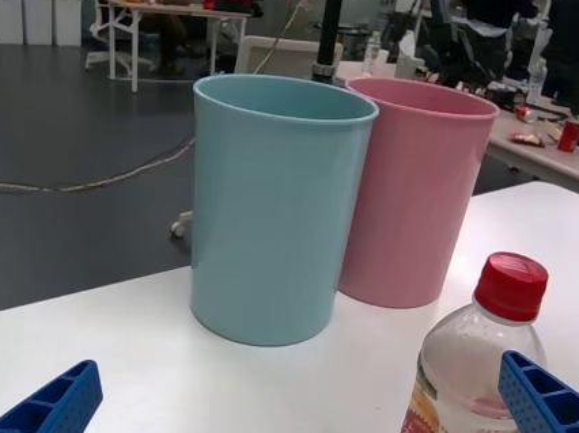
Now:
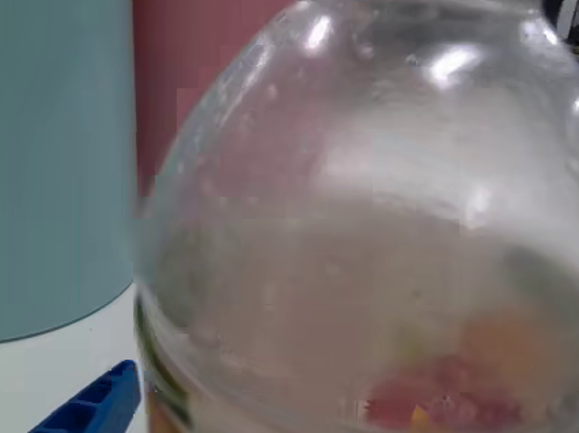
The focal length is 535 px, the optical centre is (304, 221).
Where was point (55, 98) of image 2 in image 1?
[323, 232]
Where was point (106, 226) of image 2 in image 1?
[326, 292]
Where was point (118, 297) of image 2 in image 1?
[321, 331]
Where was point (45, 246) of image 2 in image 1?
[299, 301]
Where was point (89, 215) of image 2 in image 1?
[321, 287]
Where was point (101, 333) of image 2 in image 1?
[315, 350]
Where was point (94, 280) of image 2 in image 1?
[314, 320]
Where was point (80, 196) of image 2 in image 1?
[320, 277]
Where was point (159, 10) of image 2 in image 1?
[370, 171]
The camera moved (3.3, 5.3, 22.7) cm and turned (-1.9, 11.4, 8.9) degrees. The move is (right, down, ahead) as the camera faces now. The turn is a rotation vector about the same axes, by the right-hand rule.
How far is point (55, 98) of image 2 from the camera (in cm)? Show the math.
Same point in image 1: (323, 232)
Lens distortion: small
With the camera's turn undone = (323, 232) rotated by (1.9, -11.4, -8.9) degrees = (216, 220)
Shift in x = 216 - 55 = 161 px
Pixels from centre = 216 - 304 = -88 px
Depth = (focal length × move right - pixels from centre × move ahead) / shift = (535 × 3.3 - (-88) × 22.7) / 161 = (1765.5 - (-1997.6)) / 161 = 3763.1 / 161 = 23.4 cm
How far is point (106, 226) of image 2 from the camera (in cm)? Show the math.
Same point in image 1: (326, 292)
Lens distortion: small
With the camera's turn undone = (326, 292) rotated by (1.9, -11.4, -8.9) degrees = (229, 279)
Shift in x = 229 - 106 = 123 px
Pixels from centre = 229 - 304 = -75 px
Depth = (focal length × move right - pixels from centre × move ahead) / shift = (535 × 3.3 - (-75) × 22.7) / 123 = (1765.5 - (-1702.5)) / 123 = 3468 / 123 = 28.2 cm
